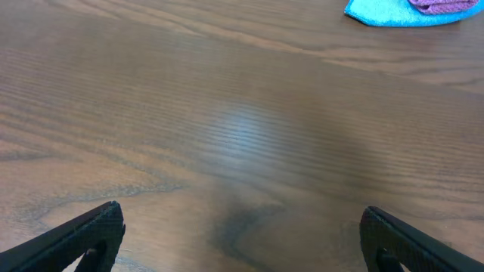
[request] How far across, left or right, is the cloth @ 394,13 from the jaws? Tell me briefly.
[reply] 20.6 centimeters right, approximately.
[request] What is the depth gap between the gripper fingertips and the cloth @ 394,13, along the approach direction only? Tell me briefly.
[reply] About 29.5 centimeters.
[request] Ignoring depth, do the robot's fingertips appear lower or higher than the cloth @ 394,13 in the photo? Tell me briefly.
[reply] In the photo, the robot's fingertips appear lower than the cloth @ 394,13.
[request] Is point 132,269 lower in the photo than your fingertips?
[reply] Yes.
